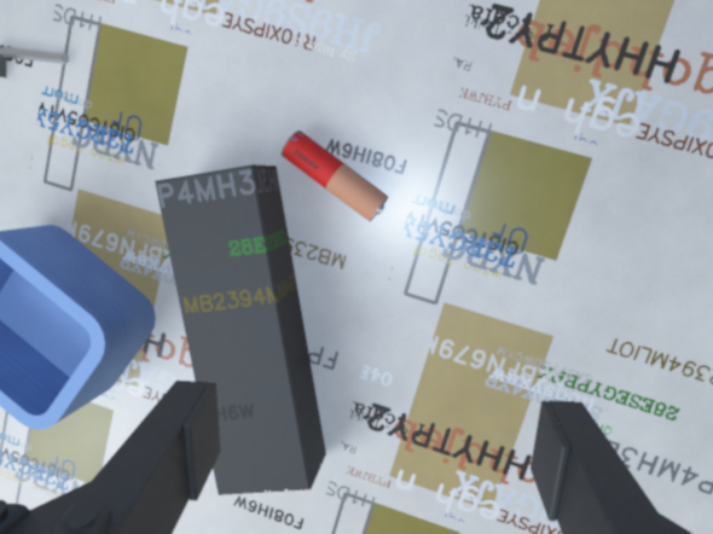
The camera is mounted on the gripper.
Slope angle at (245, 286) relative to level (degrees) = 0
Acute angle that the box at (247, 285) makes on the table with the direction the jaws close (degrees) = 79
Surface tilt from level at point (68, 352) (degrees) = 0
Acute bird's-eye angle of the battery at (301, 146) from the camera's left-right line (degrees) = 36
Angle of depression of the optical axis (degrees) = 75
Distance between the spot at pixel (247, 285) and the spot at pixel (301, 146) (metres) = 0.06
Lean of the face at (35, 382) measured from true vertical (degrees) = 0
